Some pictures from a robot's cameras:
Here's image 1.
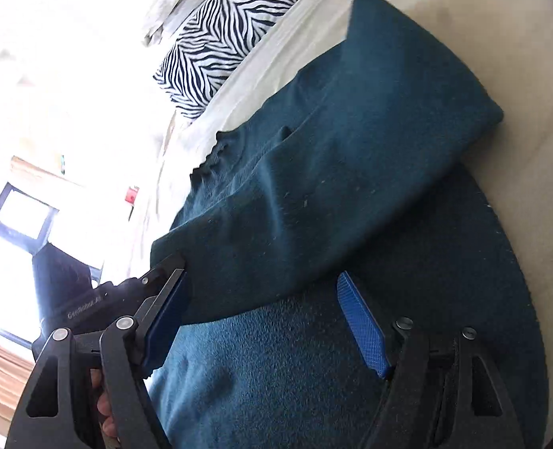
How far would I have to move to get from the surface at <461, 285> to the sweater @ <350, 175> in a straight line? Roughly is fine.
about 77 mm
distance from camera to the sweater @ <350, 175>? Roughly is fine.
about 121 mm
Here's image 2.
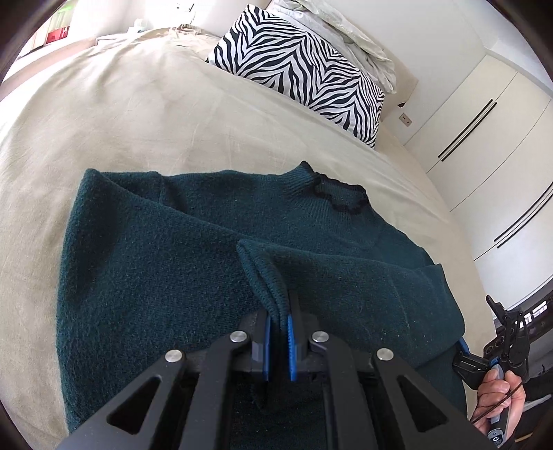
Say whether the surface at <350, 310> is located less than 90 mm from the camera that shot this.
nope
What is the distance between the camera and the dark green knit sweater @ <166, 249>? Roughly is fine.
about 110 mm
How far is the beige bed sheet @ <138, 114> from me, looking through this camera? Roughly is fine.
about 164 mm
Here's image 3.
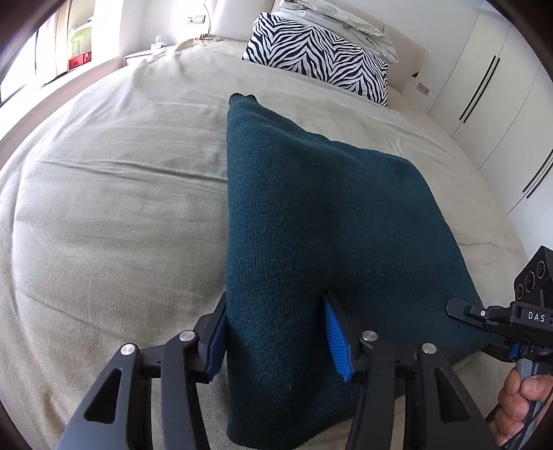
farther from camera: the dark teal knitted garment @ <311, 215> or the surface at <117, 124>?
the surface at <117, 124>
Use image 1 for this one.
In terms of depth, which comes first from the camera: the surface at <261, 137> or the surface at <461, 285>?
the surface at <461, 285>
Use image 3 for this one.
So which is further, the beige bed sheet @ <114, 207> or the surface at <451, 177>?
the surface at <451, 177>
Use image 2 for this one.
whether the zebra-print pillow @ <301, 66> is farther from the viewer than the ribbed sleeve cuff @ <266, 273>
yep
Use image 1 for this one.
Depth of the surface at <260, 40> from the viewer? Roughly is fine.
about 509 mm
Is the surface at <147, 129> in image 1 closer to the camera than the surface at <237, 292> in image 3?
nope
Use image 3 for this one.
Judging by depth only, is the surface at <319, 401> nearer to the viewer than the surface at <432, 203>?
yep
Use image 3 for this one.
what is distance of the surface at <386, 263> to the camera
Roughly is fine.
about 129 mm
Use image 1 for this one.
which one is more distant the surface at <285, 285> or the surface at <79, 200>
the surface at <79, 200>
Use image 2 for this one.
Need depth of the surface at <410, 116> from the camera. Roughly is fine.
about 1506 mm
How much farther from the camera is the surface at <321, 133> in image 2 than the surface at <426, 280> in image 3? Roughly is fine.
261 mm
